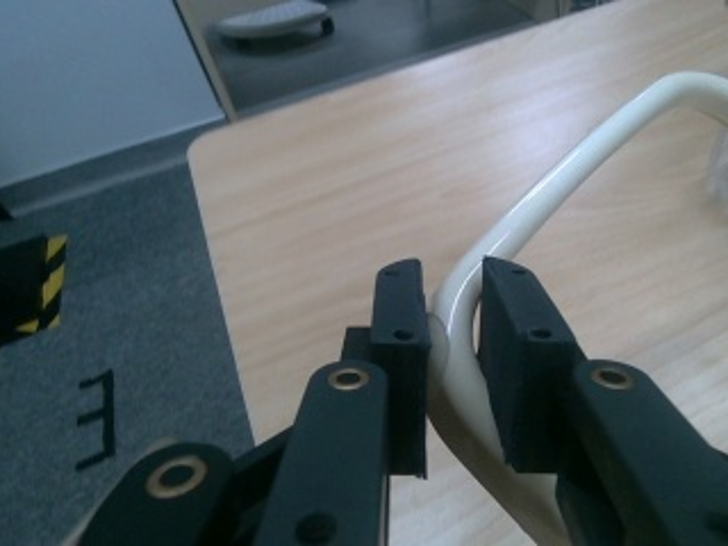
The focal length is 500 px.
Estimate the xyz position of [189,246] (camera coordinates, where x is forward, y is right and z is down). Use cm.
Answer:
(122.2, -41.5, -6.3)

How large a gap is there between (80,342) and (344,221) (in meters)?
0.96

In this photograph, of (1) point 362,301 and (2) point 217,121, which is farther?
(2) point 217,121

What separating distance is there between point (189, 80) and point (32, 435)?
0.94m

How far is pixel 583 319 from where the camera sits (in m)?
0.26

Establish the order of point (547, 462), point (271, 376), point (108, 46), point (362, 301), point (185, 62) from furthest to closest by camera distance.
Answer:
point (185, 62) → point (108, 46) → point (362, 301) → point (271, 376) → point (547, 462)

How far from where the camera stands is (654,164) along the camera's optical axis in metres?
0.33

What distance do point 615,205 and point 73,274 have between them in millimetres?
1253

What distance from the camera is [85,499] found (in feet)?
2.81

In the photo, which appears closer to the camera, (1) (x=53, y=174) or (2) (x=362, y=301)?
(2) (x=362, y=301)

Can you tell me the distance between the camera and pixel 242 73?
178.7 centimetres

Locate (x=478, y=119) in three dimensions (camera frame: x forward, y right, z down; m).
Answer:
(0.393, 0.093, -0.124)

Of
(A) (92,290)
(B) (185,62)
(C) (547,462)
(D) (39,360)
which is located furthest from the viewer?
(B) (185,62)

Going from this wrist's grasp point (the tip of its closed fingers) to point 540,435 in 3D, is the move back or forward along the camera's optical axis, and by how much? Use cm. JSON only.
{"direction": "back", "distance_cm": 3.5}

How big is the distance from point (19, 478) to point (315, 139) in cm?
88.0

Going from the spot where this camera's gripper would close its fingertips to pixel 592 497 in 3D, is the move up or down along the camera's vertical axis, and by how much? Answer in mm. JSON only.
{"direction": "down", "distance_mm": 23}

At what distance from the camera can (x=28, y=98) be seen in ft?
4.21

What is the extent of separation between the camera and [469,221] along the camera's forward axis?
1.045ft

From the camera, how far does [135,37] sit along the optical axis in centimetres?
127.6

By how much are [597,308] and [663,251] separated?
0.06 meters

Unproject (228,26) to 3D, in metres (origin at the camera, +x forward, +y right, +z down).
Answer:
(1.848, -0.492, -0.905)

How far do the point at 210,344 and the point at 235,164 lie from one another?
691 mm

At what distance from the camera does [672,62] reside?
40.4cm

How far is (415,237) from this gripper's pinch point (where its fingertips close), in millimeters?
207

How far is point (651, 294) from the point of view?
0.26 meters

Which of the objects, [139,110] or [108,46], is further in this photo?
[139,110]

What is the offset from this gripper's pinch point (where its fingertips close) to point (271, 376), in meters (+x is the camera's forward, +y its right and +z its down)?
(0.155, -0.067, 0.048)
